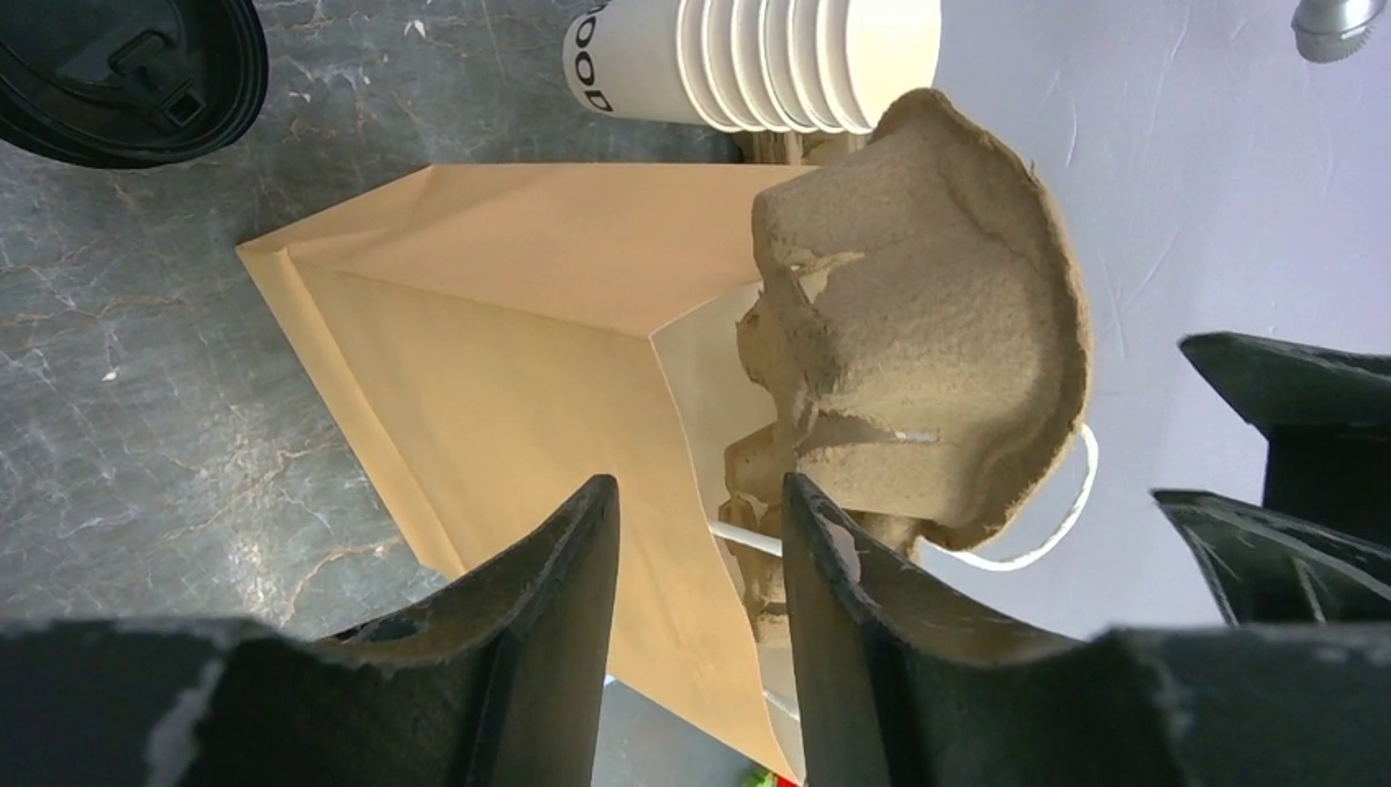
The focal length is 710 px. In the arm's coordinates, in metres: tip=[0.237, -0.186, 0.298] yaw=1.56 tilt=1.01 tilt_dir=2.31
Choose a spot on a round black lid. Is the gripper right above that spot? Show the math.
Round black lid: pixel (123, 68)
Going straight down, the gripper lands at: (232, 331)
Error right in the picture ≈ -0.032 m
Error up in the picture ≈ 0.105 m
Picture right, in the arm's axes = (cos(yaw), sin(yaw)) = (cos(1.56), sin(1.56)) = (0.011, 1.000)
Picture up, in the arm's axes = (-sin(yaw), cos(yaw)) = (-1.000, 0.011)
Move = error right * picture right + error up * picture up = -0.032 * (0.011, 1.000) + 0.105 * (-1.000, 0.011) = (-0.105, -0.031) m
Goal = tip + move = (0.237, -0.186) + (-0.105, -0.031) = (0.132, -0.217) m
Distance to move = sqrt((-0.105)^2 + (-0.031)^2) = 0.109 m
Lined up (within 0.02 m)? 0.109 >= 0.02, so no
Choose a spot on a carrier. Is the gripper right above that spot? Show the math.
Carrier: pixel (937, 313)
Going straight down, the gripper lands at: (232, 331)
Error right in the picture ≈ 0.026 m
Error up in the picture ≈ 0.036 m
Picture right, in the arm's axes = (cos(yaw), sin(yaw)) = (cos(1.56), sin(1.56)) = (0.011, 1.000)
Picture up, in the arm's axes = (-sin(yaw), cos(yaw)) = (-1.000, 0.011)
Move = error right * picture right + error up * picture up = 0.026 * (0.011, 1.000) + 0.036 * (-1.000, 0.011) = (-0.036, 0.026) m
Goal = tip + move = (0.237, -0.186) + (-0.036, 0.026) = (0.201, -0.160) m
Distance to move = sqrt((-0.036)^2 + 0.026^2) = 0.044 m
Lined up (within 0.02 m)? 0.044 >= 0.02, so no
